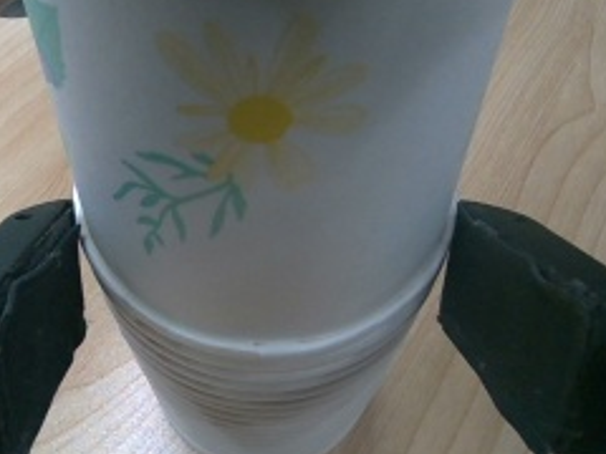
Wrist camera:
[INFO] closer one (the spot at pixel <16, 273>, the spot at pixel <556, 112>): the spot at pixel <16, 273>
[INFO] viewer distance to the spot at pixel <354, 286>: 3 inches
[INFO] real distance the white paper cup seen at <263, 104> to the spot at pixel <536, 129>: 9 inches
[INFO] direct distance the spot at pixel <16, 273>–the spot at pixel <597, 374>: 3 inches
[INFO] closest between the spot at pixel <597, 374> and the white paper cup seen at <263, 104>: the white paper cup seen at <263, 104>
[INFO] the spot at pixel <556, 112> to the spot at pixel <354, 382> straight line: 8 inches
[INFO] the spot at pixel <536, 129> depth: 10 inches
